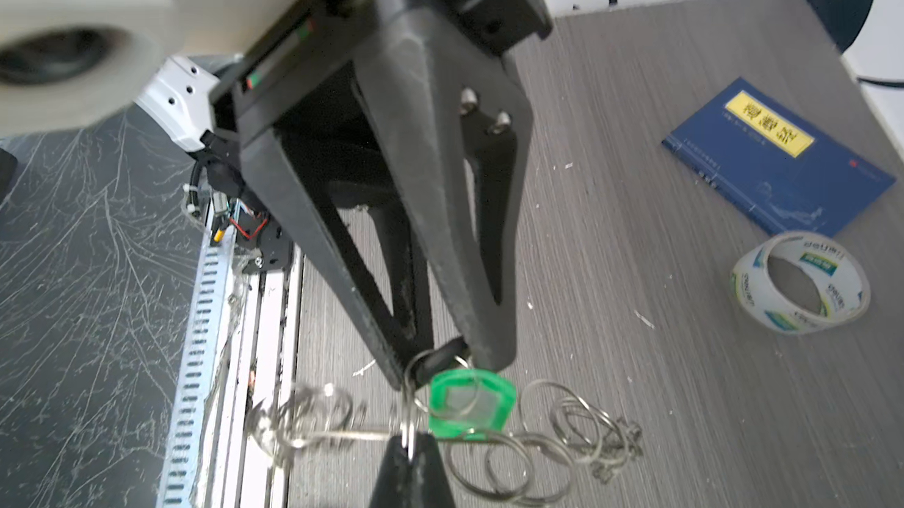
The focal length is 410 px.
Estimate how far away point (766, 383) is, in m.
0.40
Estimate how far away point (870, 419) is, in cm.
37.6
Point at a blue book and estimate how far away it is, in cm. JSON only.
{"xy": [777, 160], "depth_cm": 47.0}
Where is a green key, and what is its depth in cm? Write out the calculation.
Pixel: (470, 401)
Opposite edges: (429, 403), (514, 406)
Apparent size = sqrt((514 - 429)^2 + (406 - 403)^2) = 85 px
Physical size ≈ 2.3 cm
Distance = focal length * physical size / apparent size = 410 * 2.3 / 85 = 11.1 cm
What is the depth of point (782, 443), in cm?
37.5
